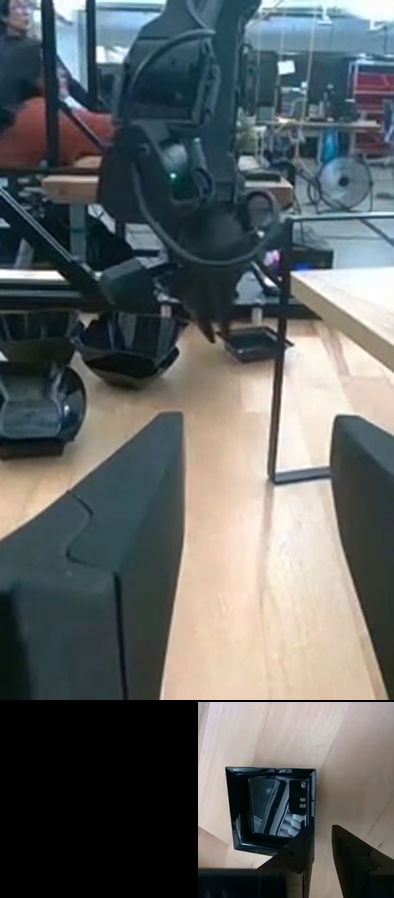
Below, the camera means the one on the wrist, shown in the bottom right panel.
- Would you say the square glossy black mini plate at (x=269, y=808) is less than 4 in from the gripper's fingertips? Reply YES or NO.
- YES
